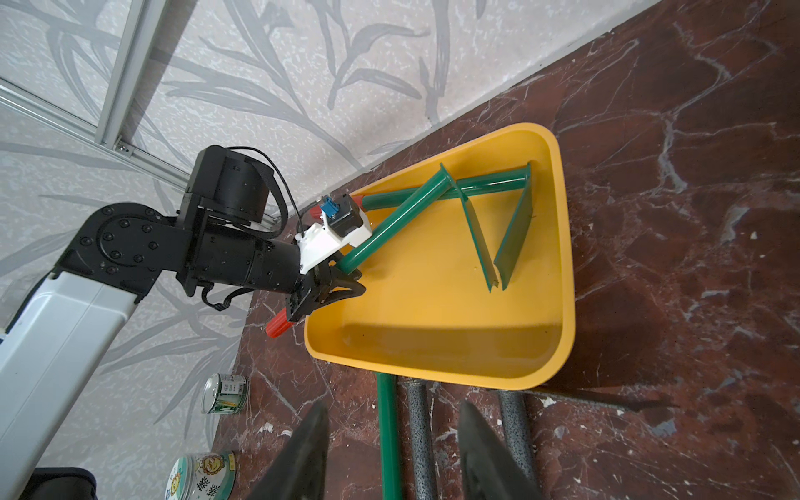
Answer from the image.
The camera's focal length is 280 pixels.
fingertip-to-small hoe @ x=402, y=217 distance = 0.256 m
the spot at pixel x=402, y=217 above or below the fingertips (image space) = above
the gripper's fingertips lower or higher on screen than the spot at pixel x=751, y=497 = higher
